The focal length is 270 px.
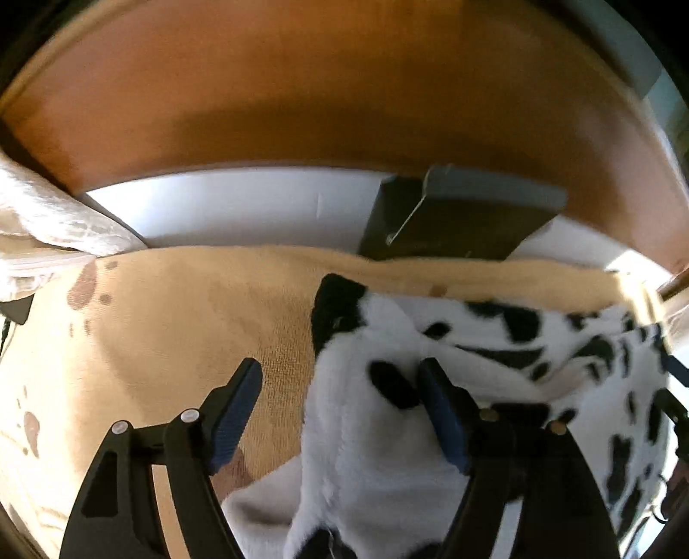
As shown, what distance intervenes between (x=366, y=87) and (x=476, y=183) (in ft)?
0.18

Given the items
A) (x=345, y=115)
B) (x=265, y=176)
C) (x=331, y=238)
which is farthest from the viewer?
(x=331, y=238)

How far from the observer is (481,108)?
7.0cm

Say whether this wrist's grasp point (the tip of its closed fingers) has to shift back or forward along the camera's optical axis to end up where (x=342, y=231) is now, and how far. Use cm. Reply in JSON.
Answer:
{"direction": "forward", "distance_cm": 3.1}

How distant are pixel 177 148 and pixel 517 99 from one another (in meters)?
0.14

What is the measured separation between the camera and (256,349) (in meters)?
0.12

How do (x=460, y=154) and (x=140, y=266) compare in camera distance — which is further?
(x=140, y=266)

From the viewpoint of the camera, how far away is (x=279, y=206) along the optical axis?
13.8 centimetres

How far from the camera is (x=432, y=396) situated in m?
0.09

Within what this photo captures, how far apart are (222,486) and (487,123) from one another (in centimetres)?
20.2

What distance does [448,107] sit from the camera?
2.89 inches

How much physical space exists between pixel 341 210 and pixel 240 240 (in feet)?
0.23

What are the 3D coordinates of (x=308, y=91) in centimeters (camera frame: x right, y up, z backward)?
(-1.1, 6.9, -7.2)

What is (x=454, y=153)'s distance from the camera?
0.312 feet

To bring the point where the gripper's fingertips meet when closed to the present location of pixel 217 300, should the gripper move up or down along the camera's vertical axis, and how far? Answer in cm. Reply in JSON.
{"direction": "up", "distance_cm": 3.0}

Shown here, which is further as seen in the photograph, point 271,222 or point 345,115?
point 271,222

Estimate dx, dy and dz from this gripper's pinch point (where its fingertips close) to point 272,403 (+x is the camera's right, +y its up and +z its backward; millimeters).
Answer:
(-32, -19, 15)

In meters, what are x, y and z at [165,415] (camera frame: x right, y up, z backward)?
(-0.091, -0.065, -0.104)

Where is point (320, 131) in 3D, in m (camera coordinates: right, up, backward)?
(-0.008, 0.063, -0.090)

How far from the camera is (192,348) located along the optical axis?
0.12 meters

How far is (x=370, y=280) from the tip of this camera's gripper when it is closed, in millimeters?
46

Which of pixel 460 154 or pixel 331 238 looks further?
pixel 331 238

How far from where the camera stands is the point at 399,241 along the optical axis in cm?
13.1

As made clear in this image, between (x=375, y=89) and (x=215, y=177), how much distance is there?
0.09m

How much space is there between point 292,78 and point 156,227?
13.6 cm

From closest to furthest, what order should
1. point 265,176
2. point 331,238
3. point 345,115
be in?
point 345,115 → point 265,176 → point 331,238

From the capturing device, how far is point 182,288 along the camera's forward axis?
0.431ft
